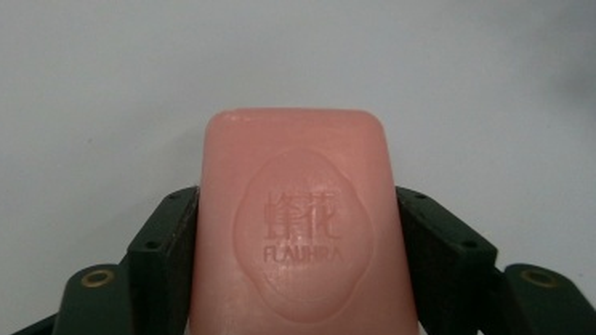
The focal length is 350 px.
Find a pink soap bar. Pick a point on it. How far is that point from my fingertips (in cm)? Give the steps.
Where the fingertips would meet: at (286, 215), depth: about 11.4 cm
Pink soap bar: at (305, 316), depth: about 7.4 cm
Ahead = object depth - fingertip depth = 7.4 - 11.4 = -4.0 cm
Right of the fingertips: about 0.1 cm
Down from the fingertips: about 1.9 cm
Distance = sqrt(ahead^2 + right^2 + down^2) = sqrt((-4.0)^2 + 0.1^2 + 1.9^2) = 4.4 cm
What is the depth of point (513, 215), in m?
0.12
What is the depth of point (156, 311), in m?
0.07
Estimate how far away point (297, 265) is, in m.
0.08
